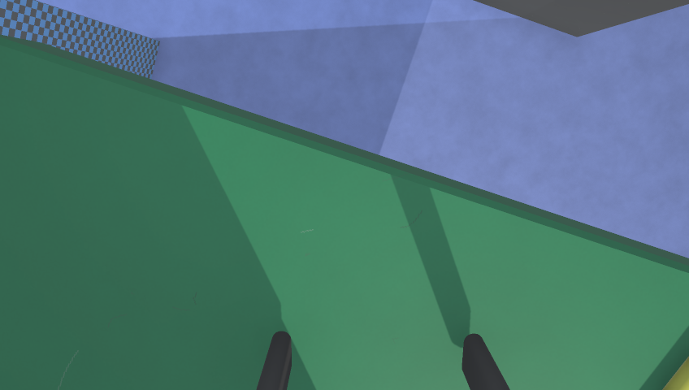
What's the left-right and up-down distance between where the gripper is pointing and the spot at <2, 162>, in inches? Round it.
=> left 4 inches / up 2 inches
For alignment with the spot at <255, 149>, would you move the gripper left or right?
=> left
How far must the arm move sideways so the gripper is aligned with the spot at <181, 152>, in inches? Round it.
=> left 2 inches
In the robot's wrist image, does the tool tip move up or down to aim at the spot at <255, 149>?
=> up
